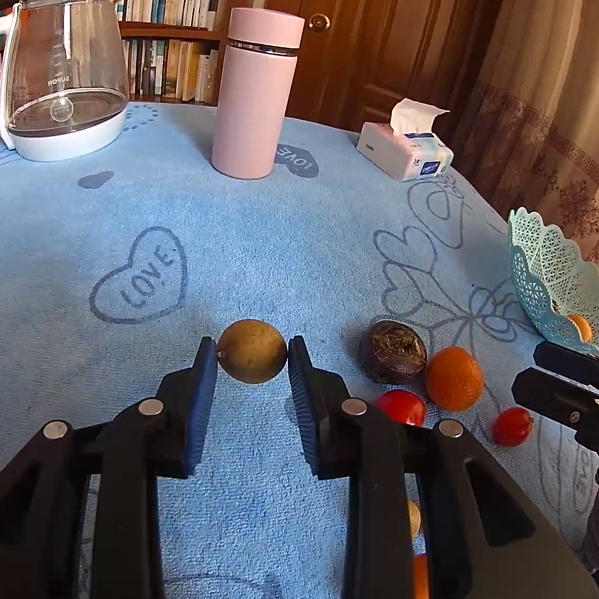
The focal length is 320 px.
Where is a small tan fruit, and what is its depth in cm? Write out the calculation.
Position in the image: (250, 346)
Endpoints: (252, 319), (252, 383)
Apparent span = 383 - 319 = 64 px
Real span ≈ 2.6 cm
Depth = focal length × real span / apparent span = 320 × 2.6 / 64 = 13.0 cm
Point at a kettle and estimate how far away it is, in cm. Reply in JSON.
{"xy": [64, 98], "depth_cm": 25.0}
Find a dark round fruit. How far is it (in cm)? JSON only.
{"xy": [393, 353], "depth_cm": 16.2}
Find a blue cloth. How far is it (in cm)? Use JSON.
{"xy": [20, 294], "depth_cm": 16.2}
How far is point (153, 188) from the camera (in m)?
0.264
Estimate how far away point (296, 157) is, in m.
0.365
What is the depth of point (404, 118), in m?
0.372
